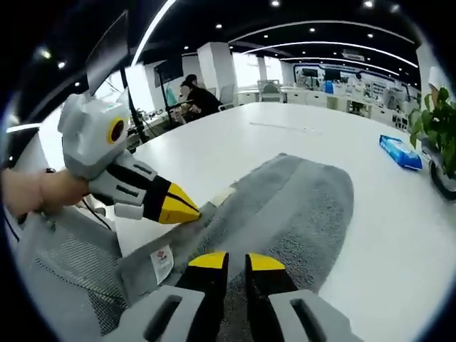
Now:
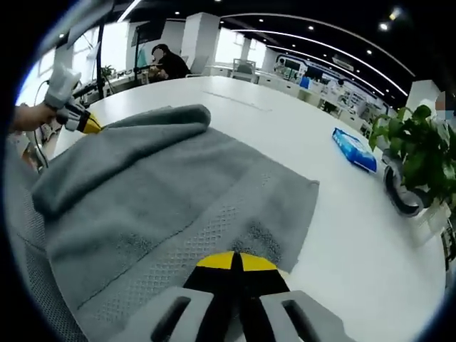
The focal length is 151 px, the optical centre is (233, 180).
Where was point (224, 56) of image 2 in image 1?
[245, 80]
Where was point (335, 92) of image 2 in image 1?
[358, 89]
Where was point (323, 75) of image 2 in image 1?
[341, 74]
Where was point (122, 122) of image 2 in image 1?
moved
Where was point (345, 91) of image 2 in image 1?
[365, 84]
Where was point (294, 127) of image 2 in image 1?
[349, 145]
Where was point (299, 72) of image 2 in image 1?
[319, 77]
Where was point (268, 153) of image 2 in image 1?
hidden
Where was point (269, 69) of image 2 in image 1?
[290, 82]
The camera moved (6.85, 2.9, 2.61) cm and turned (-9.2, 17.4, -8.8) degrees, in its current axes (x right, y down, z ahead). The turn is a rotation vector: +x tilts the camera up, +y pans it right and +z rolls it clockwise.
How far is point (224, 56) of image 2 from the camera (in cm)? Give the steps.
In image 1: (245, 80)
Lens distortion: too large to triangulate
Depth ≈ 384.6 cm
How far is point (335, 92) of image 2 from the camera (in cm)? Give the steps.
In image 1: (358, 89)
Lens distortion: too large to triangulate
Depth ≈ 214.0 cm
